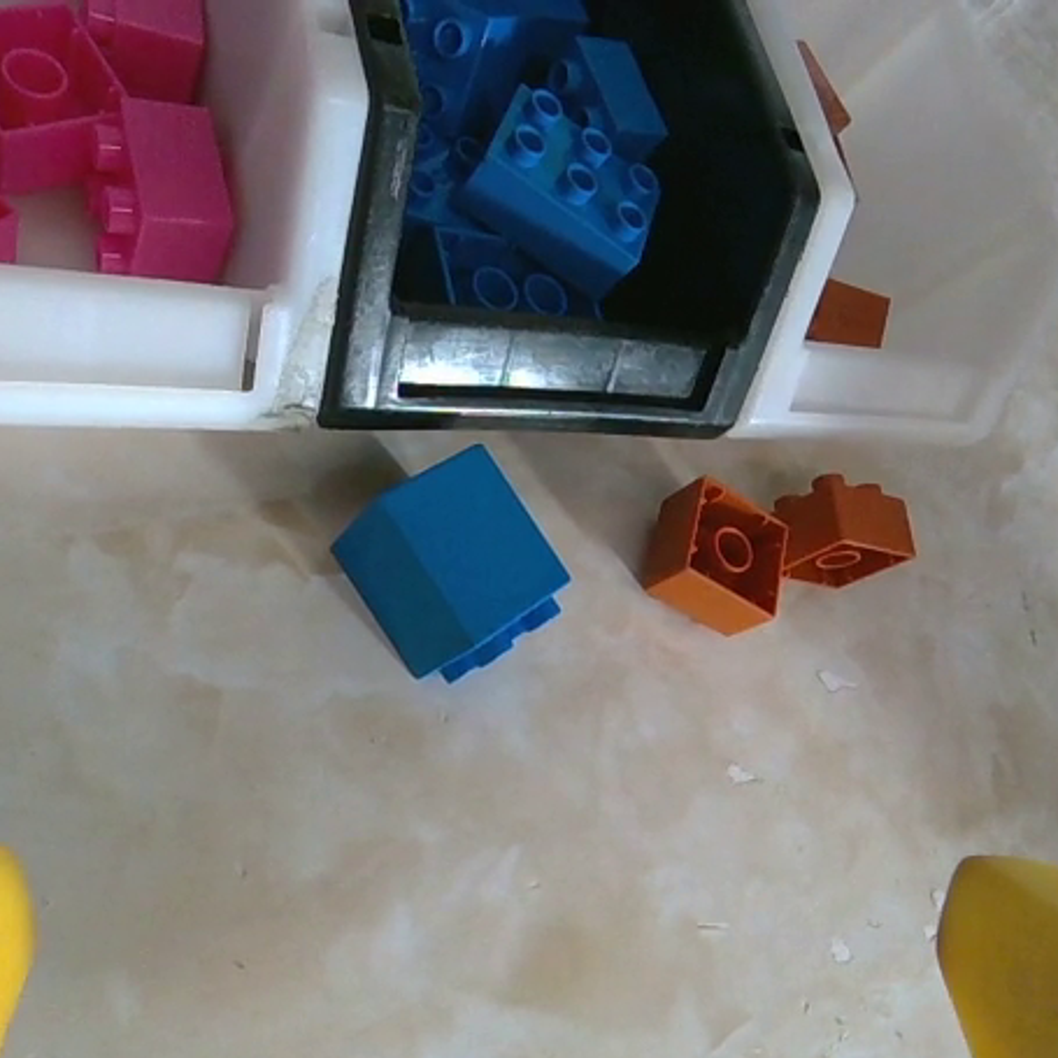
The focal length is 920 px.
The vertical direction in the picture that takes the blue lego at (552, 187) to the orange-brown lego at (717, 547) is down.
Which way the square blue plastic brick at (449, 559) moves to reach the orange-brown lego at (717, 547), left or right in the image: right.
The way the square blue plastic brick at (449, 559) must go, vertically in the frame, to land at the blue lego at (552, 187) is up.
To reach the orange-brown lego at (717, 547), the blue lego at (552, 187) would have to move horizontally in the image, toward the right.
